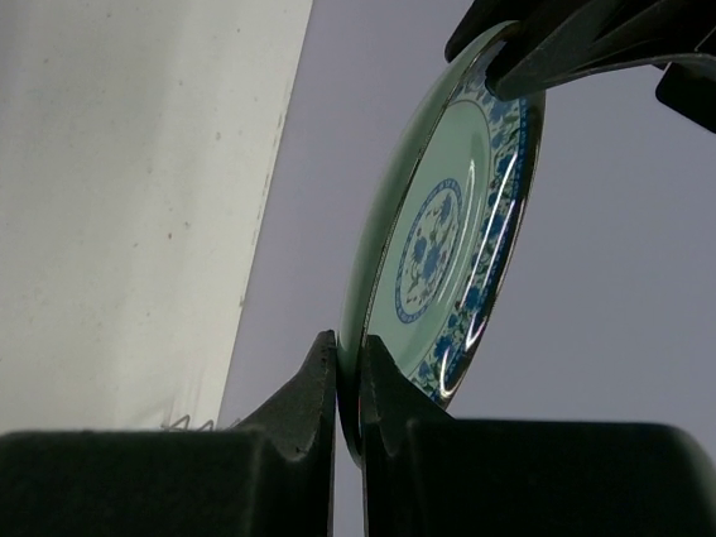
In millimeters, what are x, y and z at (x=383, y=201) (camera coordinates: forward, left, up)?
(114, -6, 15)

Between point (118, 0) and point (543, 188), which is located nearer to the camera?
point (118, 0)

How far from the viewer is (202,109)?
432mm

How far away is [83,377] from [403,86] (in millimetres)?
457

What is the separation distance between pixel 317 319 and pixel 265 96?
0.27 m

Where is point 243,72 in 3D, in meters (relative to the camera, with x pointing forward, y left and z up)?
(0.487, 0.114, 0.194)

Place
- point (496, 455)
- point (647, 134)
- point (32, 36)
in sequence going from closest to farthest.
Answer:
point (496, 455)
point (32, 36)
point (647, 134)

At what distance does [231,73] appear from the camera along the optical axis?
465mm

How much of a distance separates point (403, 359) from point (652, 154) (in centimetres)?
49.0

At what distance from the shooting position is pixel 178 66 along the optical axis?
1.255ft

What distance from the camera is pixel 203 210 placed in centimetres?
48.3

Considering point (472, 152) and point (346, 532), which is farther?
point (346, 532)

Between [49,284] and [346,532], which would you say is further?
[346,532]

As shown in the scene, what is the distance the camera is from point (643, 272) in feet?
1.81

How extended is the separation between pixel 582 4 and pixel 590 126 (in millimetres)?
473

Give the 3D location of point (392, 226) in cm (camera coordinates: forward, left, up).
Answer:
(11.4, -0.8, 1.0)

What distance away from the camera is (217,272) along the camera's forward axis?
551 millimetres

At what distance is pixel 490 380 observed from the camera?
0.59m

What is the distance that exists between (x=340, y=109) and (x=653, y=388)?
1.597 feet

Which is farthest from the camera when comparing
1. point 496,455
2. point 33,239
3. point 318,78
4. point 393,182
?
point 318,78

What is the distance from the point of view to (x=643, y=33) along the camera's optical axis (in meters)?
0.16

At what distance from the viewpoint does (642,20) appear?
0.15 meters

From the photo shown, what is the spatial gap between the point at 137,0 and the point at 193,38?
7.4cm
